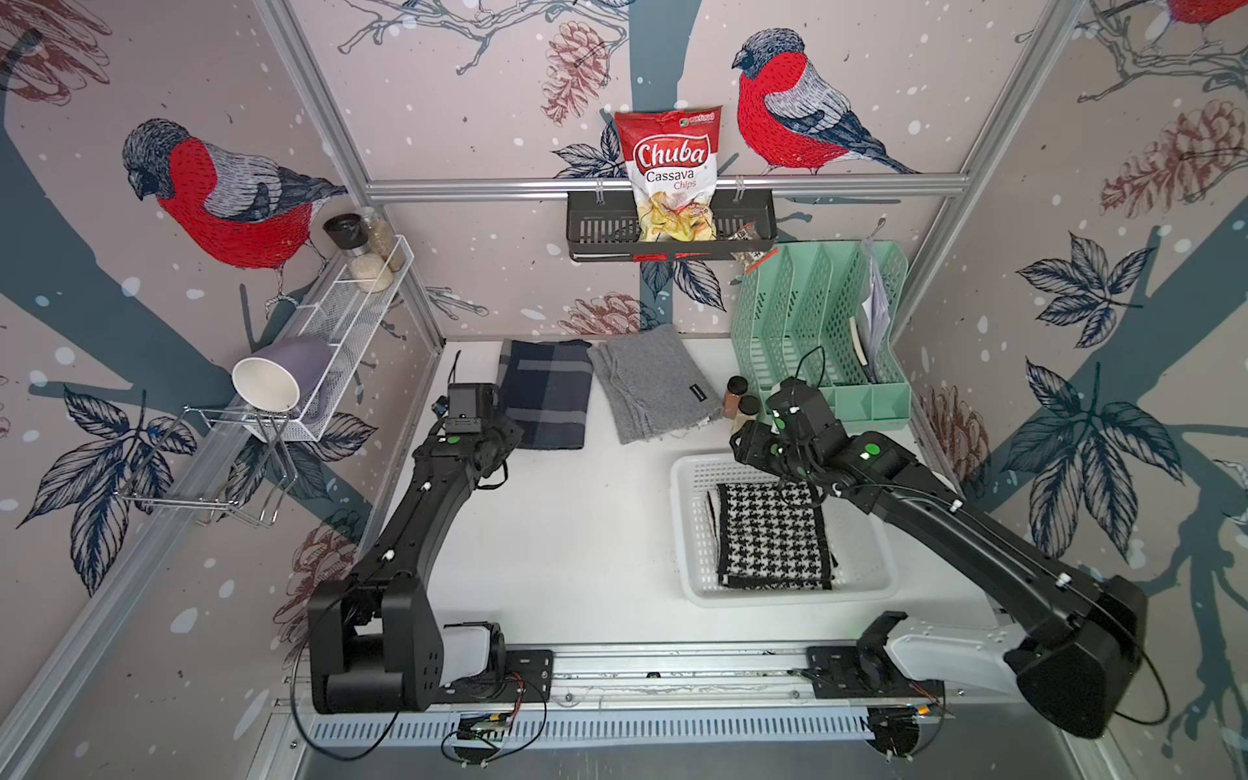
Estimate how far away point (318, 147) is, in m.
0.851
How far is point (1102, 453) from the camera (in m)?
0.701
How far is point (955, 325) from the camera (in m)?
1.010
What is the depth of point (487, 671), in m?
0.649
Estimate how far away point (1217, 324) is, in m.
0.556
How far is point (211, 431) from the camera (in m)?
0.621
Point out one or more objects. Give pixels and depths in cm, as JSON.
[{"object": "black white houndstooth scarf", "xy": [772, 535], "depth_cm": 83.2}, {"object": "grey folded scarf", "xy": [650, 383], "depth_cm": 108.8}, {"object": "chrome wire cup holder", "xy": [240, 460], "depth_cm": 68.4}, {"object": "white plastic basket", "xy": [859, 579], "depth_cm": 82.7}, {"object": "purple paper cup", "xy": [274, 378], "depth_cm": 61.9}, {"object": "aluminium frame rail", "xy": [563, 190], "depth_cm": 92.7}]
